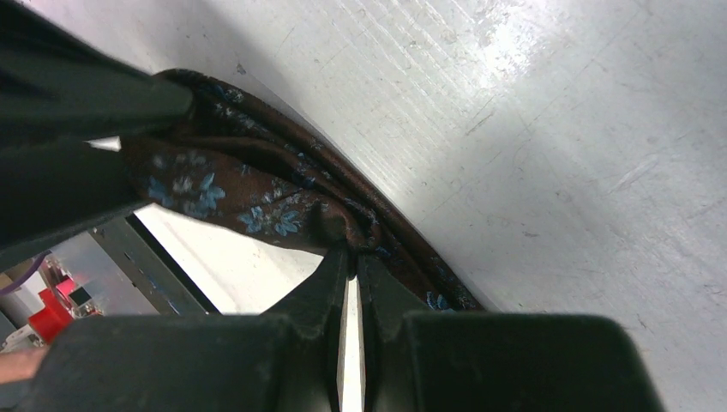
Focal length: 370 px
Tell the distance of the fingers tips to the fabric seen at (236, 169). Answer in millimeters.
The distance separating the fabric from the fingertips is 55 mm.
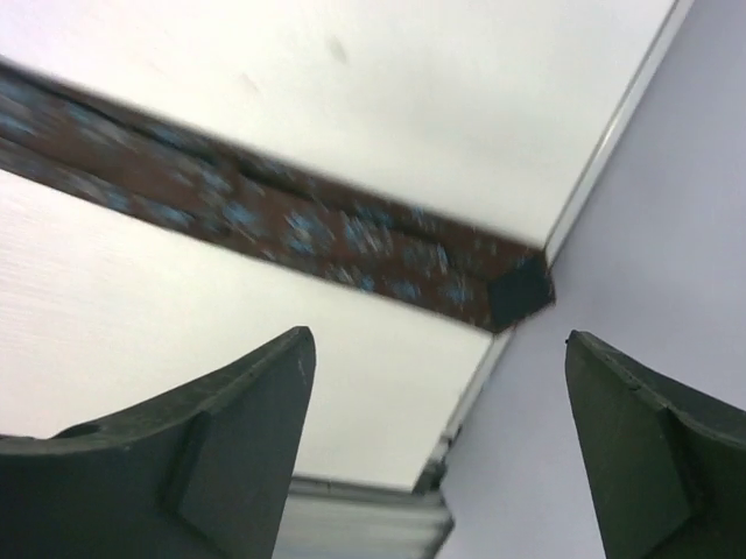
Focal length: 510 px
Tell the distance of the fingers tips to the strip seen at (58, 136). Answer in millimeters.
The distance separating the strip from the fingertips is 253 mm.
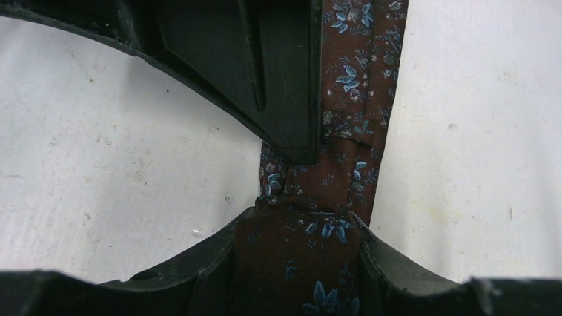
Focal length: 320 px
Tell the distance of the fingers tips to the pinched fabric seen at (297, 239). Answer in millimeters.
The distance separating the pinched fabric from the fingertips is 44 mm.
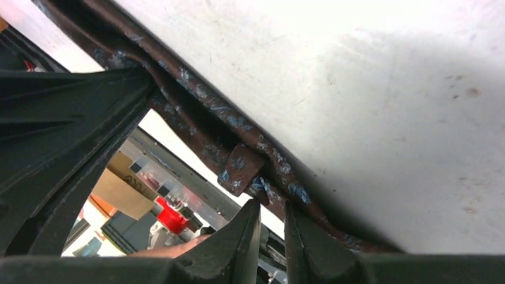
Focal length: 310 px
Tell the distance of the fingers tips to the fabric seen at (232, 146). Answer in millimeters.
The distance separating the fabric seen at (232, 146) from the fingertips is 36 mm.
